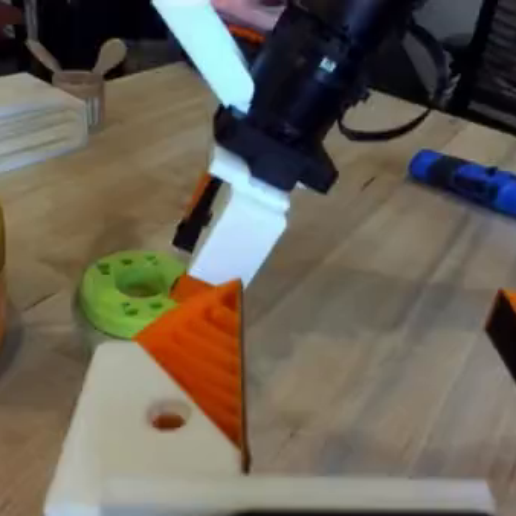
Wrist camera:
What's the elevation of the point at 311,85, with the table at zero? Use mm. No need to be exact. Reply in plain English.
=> It's 195 mm up.
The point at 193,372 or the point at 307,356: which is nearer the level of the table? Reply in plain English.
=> It's the point at 307,356.
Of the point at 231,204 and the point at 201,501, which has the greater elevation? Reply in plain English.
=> The point at 201,501 is higher.
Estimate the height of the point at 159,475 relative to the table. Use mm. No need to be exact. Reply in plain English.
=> It's 216 mm up.
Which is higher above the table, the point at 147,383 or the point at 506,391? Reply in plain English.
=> It's the point at 147,383.
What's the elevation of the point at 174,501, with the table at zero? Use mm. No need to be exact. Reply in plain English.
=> It's 217 mm up.
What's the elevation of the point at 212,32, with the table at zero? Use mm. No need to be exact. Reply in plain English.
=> It's 211 mm up.
